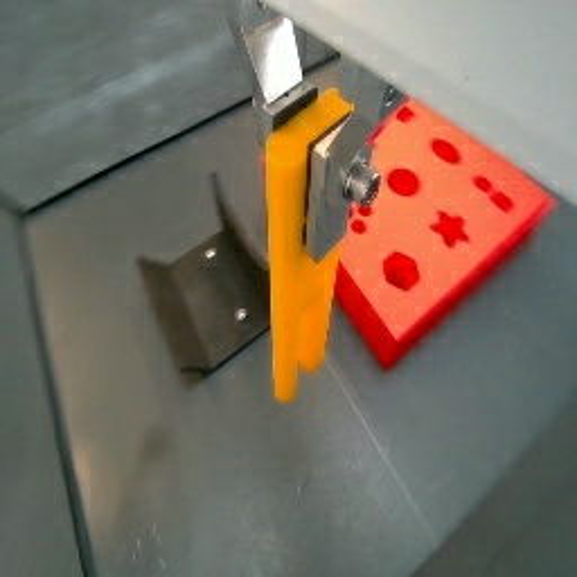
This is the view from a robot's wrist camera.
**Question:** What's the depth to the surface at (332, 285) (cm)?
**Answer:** 18.9 cm

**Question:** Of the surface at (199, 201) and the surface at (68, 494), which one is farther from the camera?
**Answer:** the surface at (199, 201)

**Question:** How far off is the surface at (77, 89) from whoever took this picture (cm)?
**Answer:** 47.4 cm

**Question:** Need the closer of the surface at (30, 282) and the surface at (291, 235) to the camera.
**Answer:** the surface at (291, 235)

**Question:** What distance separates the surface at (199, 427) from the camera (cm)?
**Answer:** 33.5 cm

